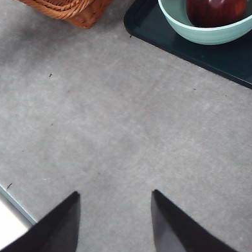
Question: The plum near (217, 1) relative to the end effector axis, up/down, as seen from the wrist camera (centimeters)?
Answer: 8.8 up

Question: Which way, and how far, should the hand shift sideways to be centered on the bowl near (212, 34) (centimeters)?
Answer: 9.5 to the right

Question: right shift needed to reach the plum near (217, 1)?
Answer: Yes.

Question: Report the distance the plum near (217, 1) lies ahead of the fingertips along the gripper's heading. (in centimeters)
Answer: 21.9

